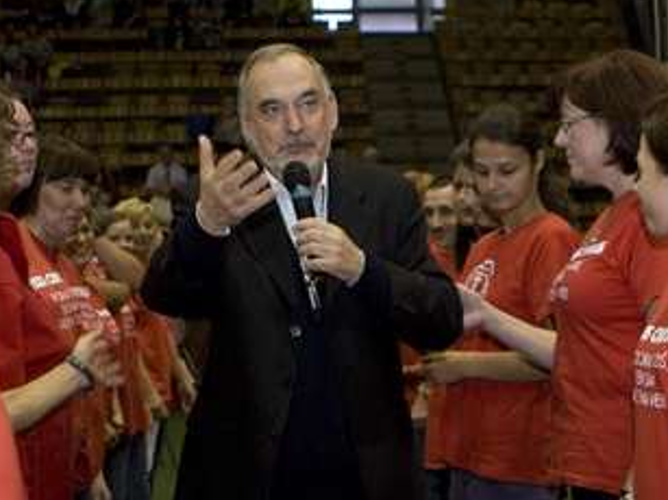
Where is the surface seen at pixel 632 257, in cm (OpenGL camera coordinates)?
(60, -1, -272)

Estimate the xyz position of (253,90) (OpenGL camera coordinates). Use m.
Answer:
(-0.15, 0.30, -2.59)

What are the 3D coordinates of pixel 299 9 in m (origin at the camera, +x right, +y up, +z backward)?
(-0.41, 2.87, -16.53)

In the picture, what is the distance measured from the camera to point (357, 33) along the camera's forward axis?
1644cm

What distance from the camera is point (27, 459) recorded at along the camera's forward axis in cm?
245

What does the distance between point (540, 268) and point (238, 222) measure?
115 cm

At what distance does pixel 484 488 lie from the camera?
3.22 metres

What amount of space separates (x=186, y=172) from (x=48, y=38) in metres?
3.44

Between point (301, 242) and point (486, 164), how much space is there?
3.97ft

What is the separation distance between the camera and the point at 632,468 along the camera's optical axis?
98.3 inches

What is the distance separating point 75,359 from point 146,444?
339 cm

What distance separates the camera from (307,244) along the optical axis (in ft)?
7.53

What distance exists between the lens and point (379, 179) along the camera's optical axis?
2694mm

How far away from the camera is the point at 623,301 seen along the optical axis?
2.74 m

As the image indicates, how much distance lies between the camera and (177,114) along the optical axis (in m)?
15.3

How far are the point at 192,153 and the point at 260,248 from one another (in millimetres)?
11982

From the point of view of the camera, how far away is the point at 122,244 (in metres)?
6.15

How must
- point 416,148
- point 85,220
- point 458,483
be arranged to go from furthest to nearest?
point 416,148 > point 85,220 > point 458,483

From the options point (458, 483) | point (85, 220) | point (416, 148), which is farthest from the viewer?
point (416, 148)

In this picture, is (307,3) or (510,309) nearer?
(510,309)

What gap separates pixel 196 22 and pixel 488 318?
13851 mm

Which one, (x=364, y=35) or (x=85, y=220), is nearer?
(x=85, y=220)

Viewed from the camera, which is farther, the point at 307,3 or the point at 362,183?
the point at 307,3
